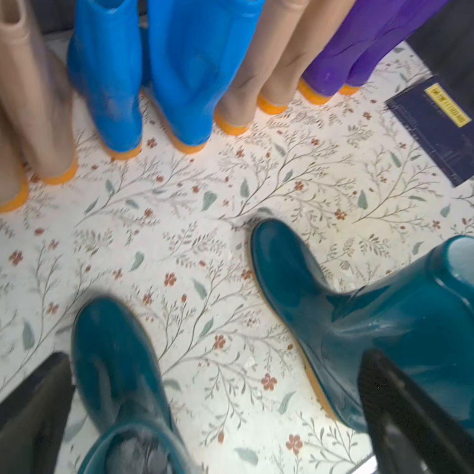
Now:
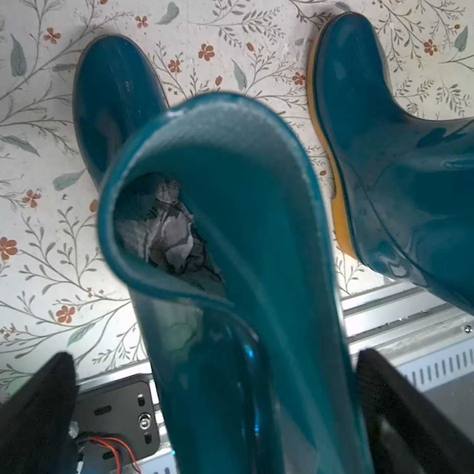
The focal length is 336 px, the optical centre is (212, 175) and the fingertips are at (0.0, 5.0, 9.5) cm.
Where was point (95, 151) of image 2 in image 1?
[91, 391]
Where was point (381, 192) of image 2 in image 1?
[329, 360]
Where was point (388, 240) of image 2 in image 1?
[352, 402]
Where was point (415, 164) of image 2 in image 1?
[341, 333]
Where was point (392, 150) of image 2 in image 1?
[323, 323]
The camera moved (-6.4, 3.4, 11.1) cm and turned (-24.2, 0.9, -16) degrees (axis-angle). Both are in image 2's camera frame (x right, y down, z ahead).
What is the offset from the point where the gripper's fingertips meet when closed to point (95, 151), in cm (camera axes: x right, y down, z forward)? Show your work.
Same point in image 1: (91, 391)
Lens distortion: small, but non-square pixels can throw off triangulation
Depth ≈ 27.3 cm
Right of the camera = (x − centre x) × depth ÷ focal length = (95 − 212) × 27.3 ÷ 336 = -9.5 cm
Down from the camera = (y − centre y) × depth ÷ focal length = (151 − 175) × 27.3 ÷ 336 = -2.0 cm
Offset = (right, down, depth) − fingertips = (-9.5, -2.0, 27.3) − (0.0, 5.0, 9.5) = (-9.5, -7.0, 17.8) cm
Between the fingers? no
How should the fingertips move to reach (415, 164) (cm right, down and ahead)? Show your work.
Same point in image 1: (341, 333)
Lens distortion: small
Corrected for the turn = (341, 333) rotated by (24.2, -0.9, 16) degrees = (297, 207)
Shift in x = 297 − 415 = -118 px
Pixels from centre = 297 − 212 = 85 px
Depth = (focal length × move right − pixels from centre × move ahead) ÷ shift = (336 × (-6.4) − 85 × 11.1) ÷ (-118) = (-2150.4 − 943.5) ÷ (-118) = -3093.9 ÷ (-118) = 26.2 cm
Right of the camera = (x − centre x) × depth ÷ focal length = (415 − 212) × 26.2 ÷ 336 = 15.8 cm
Down from the camera = (y − centre y) × depth ÷ focal length = (164 − 175) × 26.2 ÷ 336 = -0.9 cm
Offset = (right, down, depth) − fingertips = (15.8, -0.9, 26.2) − (0.0, 5.0, 9.5) = (15.8, -5.9, 16.7) cm
Between the fingers? no
